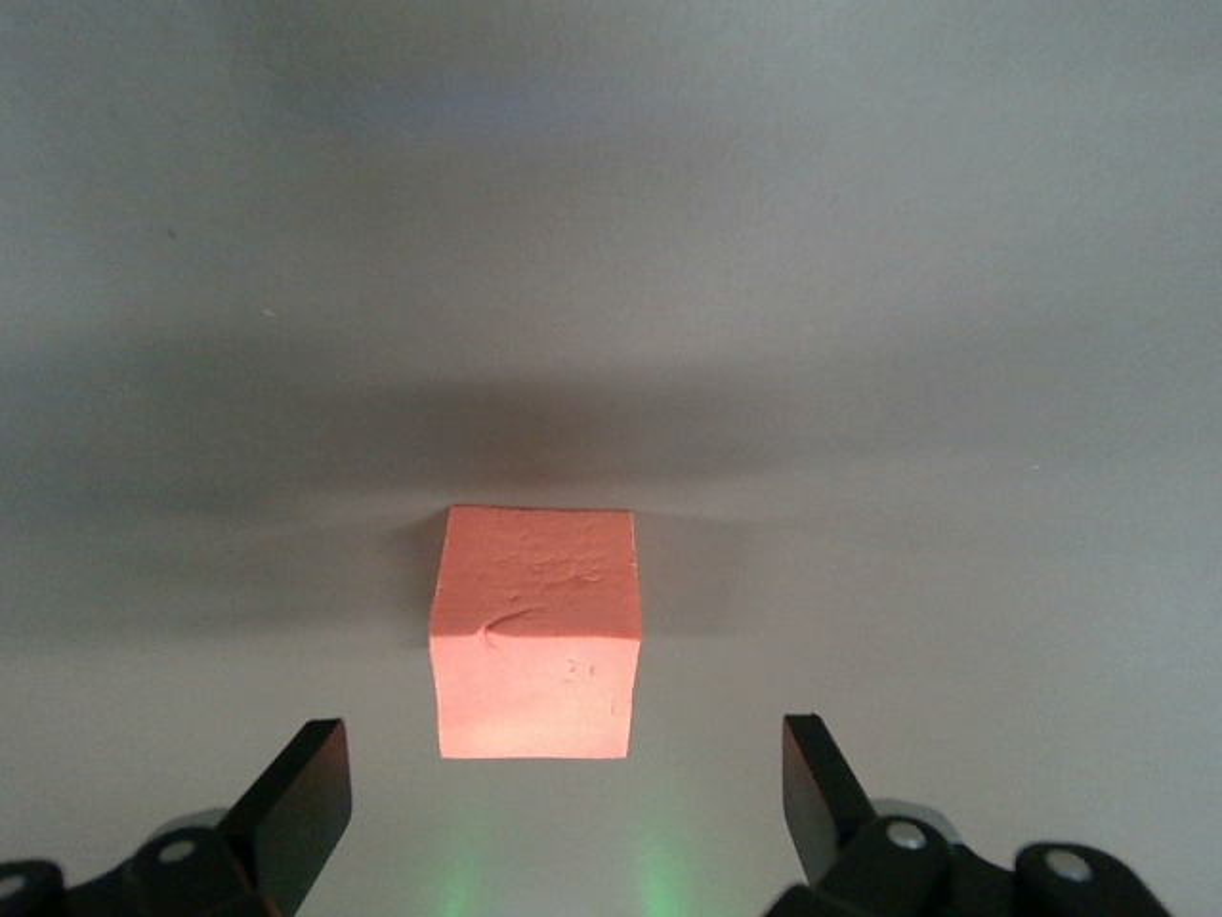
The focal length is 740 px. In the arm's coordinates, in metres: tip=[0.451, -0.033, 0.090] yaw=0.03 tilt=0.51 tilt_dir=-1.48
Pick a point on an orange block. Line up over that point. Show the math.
Orange block: pixel (537, 602)
Going straight down, the gripper lands at: (568, 458)
Error right in the picture: about -0.010 m
Error up in the picture: about -0.023 m
Picture right, in the arm's axes = (cos(yaw), sin(yaw)) = (cos(0.03), sin(0.03)) = (1.000, 0.030)
Picture up, in the arm's axes = (-sin(yaw), cos(yaw)) = (-0.030, 1.000)
Move = error right * picture right + error up * picture up = -0.010 * (1.000, 0.030) + (-0.023) * (-0.030, 1.000) = (-0.009, -0.023) m
Goal = tip + move = (0.451, -0.033) + (-0.009, -0.023) = (0.442, -0.056) m
Distance to move = sqrt((-0.009)^2 + (-0.023)^2) = 0.025 m
Already lined up (within 0.02 m)? 0.025 >= 0.02, so no
